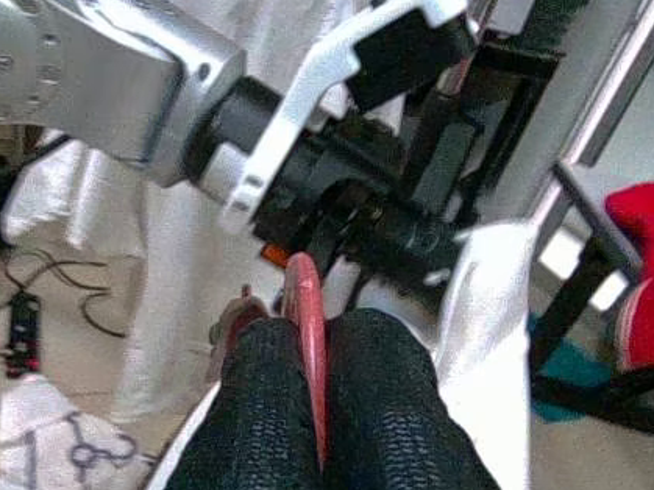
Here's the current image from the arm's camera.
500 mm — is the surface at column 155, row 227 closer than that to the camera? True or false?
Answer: false
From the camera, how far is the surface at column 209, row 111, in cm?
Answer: 24.2 cm
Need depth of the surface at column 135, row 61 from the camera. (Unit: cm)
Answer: 22.5 cm
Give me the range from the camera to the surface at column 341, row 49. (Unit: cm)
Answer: 22.1 cm
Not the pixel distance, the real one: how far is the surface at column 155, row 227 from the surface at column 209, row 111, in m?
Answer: 0.510 m
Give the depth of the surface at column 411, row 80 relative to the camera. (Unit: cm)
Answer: 22.7 cm
